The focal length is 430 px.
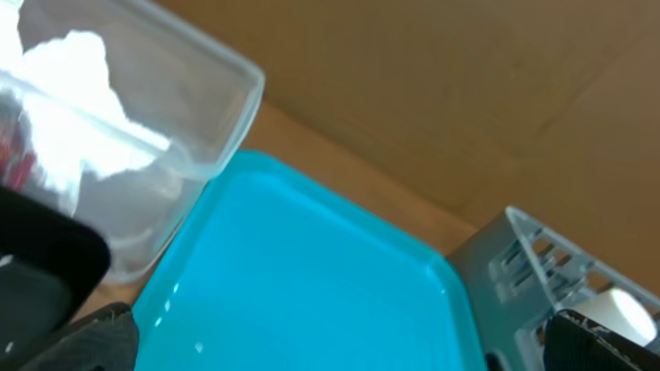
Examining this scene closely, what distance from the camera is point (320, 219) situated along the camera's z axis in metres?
0.458

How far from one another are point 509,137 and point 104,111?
0.513m

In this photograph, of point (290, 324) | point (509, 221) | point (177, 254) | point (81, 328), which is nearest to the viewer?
point (81, 328)

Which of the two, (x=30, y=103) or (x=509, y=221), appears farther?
(x=509, y=221)

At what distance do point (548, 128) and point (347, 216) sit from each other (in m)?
0.337

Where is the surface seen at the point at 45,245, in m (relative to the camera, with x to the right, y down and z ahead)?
(-0.164, 0.034, 0.251)

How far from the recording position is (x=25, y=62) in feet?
1.035

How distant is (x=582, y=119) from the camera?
1.927 feet

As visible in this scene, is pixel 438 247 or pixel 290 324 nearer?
pixel 290 324

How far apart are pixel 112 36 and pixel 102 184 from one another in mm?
144

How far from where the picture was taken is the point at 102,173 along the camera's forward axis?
321 mm

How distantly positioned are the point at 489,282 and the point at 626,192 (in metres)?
0.348

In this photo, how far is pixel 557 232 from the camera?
2.277ft

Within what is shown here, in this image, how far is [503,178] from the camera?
0.648 metres

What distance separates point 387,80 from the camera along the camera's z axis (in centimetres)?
58.1

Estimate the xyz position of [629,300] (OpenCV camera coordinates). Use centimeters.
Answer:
(32.0, 12.3, 44.5)

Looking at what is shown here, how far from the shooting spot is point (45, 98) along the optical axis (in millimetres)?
209

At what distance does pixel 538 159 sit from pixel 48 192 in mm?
605

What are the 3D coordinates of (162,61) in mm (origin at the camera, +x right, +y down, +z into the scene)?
(-150, -112, 386)

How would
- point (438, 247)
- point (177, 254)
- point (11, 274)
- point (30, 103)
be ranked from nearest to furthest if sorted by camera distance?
point (30, 103) → point (11, 274) → point (177, 254) → point (438, 247)

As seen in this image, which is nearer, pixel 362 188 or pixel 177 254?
pixel 177 254

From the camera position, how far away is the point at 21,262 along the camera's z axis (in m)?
0.252

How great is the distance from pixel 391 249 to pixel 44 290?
339 millimetres
